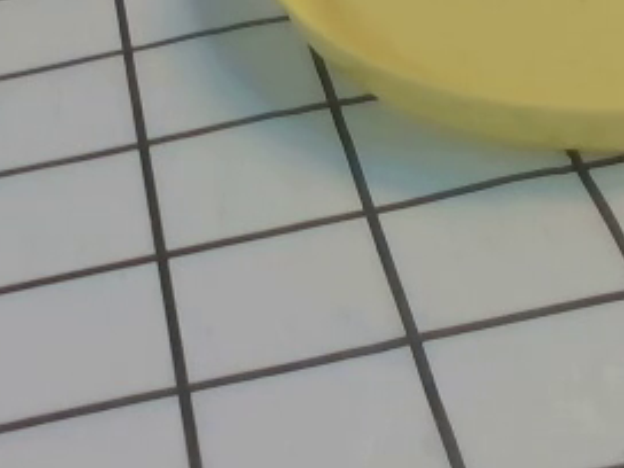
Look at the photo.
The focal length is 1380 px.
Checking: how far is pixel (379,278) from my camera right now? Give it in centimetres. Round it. 30 centimetres.
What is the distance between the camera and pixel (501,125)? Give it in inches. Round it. 12 inches.
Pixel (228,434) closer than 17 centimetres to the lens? No.
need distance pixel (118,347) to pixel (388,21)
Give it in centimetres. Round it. 12 centimetres.
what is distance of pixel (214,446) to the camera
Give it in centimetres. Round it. 27 centimetres.
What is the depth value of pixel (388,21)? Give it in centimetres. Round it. 36 centimetres.
